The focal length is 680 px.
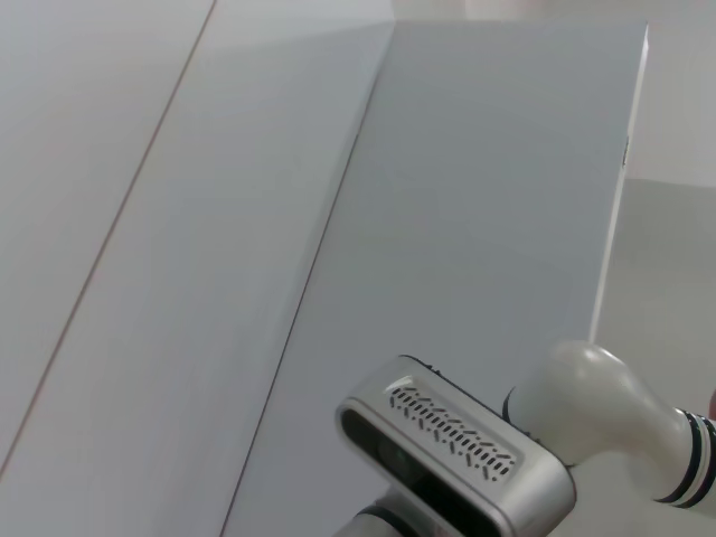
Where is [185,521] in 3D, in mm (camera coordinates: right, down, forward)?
(-181, 275, 753)

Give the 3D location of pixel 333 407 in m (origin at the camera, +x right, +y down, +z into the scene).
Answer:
(-0.020, 0.168, 0.841)

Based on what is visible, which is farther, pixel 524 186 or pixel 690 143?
pixel 690 143

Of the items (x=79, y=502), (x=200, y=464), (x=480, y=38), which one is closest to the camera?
(x=79, y=502)

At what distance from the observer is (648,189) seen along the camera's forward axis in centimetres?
189.6

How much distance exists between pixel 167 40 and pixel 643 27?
0.67m

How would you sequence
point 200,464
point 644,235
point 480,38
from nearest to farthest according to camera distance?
point 200,464
point 480,38
point 644,235

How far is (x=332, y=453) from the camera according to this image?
821 mm

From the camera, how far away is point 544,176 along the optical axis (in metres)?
0.90

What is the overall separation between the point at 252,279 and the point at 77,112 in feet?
1.01

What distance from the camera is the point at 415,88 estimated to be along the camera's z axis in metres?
1.03

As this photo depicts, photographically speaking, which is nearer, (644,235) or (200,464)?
(200,464)

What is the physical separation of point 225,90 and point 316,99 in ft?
0.66

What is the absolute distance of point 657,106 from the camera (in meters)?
1.99

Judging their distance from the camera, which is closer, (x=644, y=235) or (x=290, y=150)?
(x=290, y=150)

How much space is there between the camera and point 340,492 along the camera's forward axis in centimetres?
80.2

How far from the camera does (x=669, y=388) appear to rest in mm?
1665

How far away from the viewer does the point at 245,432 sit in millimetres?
835

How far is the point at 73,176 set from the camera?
1.811ft

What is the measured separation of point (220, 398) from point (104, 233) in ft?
0.88

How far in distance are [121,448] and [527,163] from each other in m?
0.61

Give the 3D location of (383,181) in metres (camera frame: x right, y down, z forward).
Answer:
(0.047, -0.128, 0.970)

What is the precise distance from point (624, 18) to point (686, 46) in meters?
0.21
